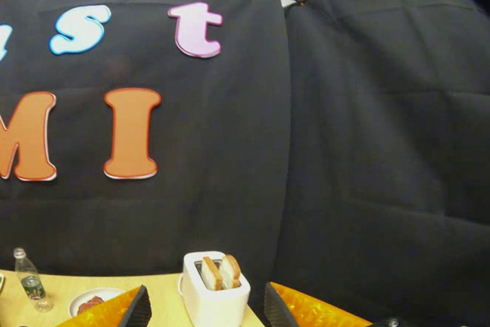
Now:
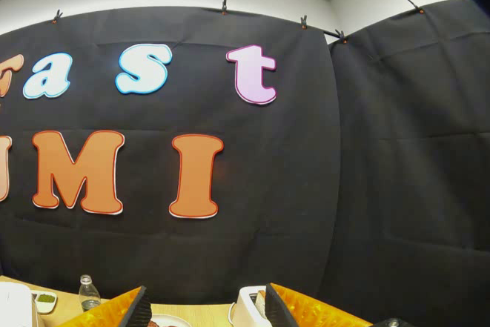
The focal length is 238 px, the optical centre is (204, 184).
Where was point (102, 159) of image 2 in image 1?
[33, 122]
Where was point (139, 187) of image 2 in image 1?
[72, 148]
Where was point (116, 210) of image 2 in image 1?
[49, 176]
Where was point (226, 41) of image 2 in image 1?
[170, 0]
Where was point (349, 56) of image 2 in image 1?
[305, 17]
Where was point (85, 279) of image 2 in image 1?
[19, 252]
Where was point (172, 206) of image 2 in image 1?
[107, 166]
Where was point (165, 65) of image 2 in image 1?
[102, 24]
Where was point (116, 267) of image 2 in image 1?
[53, 239]
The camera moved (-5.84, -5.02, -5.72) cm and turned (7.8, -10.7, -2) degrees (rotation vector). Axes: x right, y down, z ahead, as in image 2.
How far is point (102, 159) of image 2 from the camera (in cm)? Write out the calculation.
Same point in image 1: (33, 122)
Lens distortion: too large to triangulate
Depth ≈ 72.9 cm
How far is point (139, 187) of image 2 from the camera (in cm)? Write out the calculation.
Same point in image 1: (72, 148)
Lens distortion: too large to triangulate
Depth ≈ 75.8 cm
